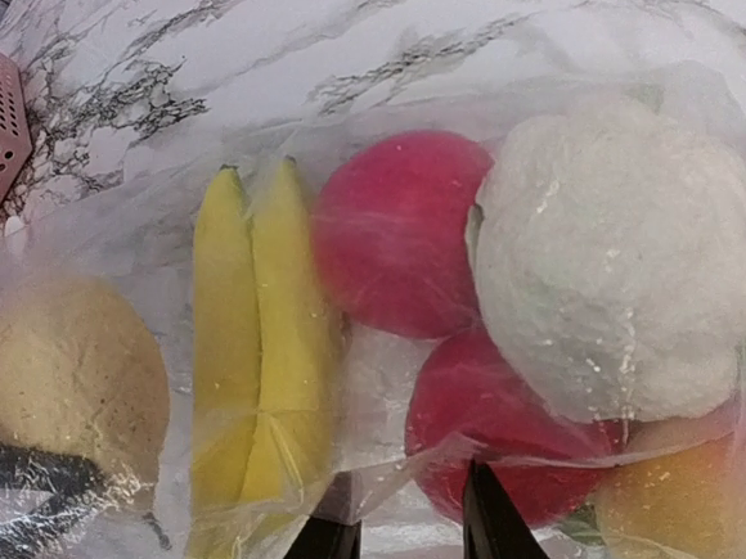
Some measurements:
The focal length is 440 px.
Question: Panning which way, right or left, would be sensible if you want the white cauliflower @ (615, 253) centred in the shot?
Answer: right

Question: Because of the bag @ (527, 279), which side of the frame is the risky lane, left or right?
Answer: right

